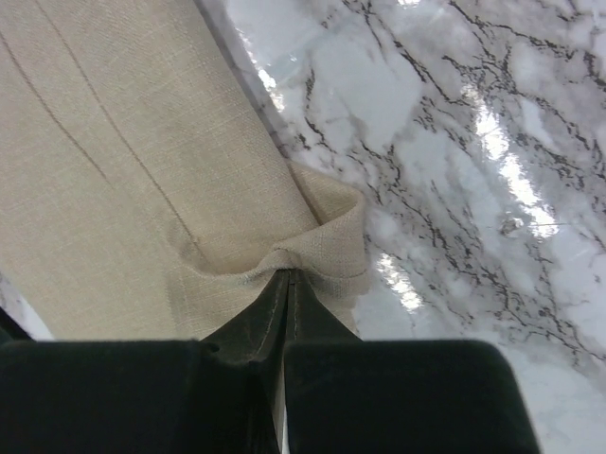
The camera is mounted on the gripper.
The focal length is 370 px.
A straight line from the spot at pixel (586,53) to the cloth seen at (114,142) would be 17 centimeters long.
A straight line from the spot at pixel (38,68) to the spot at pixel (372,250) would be 16 centimeters long.
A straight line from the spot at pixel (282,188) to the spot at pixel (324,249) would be 3 centimeters long.
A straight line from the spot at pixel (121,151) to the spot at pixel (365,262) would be 11 centimeters long.
